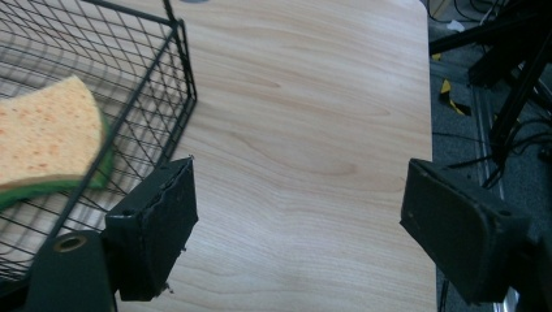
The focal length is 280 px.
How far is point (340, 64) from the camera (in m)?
0.263
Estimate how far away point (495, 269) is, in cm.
6.2
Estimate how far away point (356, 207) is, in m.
0.204
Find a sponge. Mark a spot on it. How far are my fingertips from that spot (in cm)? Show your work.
Where the fingertips would meet: pixel (297, 172), depth ≈ 11.2 cm
Sponge: pixel (46, 137), depth ≈ 16.8 cm
Forward = object depth - fingertip depth = 16.8 - 11.2 = 5.6 cm
Right of the fingertips ≈ -14.6 cm
Down from the fingertips ≈ -1.8 cm
Straight-line distance = sqrt(forward^2 + right^2 + down^2) = sqrt(5.6^2 + (-14.6)^2 + (-1.8)^2) = 15.7 cm
